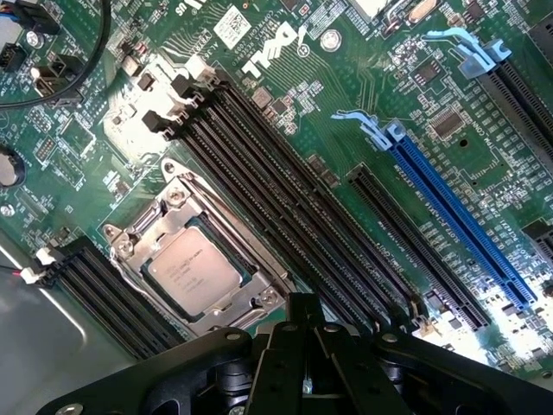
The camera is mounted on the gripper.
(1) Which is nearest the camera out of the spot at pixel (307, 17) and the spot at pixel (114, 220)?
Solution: The spot at pixel (307, 17)
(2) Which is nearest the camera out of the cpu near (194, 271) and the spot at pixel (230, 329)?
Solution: The spot at pixel (230, 329)
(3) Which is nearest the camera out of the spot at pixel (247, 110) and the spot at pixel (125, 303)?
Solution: The spot at pixel (247, 110)
